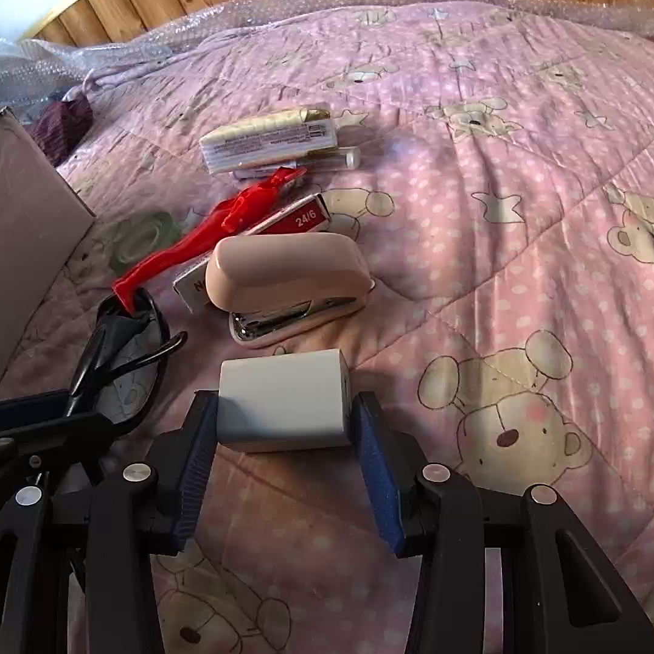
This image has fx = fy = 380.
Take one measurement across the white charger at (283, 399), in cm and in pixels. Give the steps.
Physical size ~ 3.1 cm
Endpoints: (279, 355), (288, 450)
Size in pixels = sqrt((288 - 279)**2 + (450 - 355)**2) = 95 px
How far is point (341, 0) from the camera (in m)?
0.388
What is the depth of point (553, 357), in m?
0.107
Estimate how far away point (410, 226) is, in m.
0.162
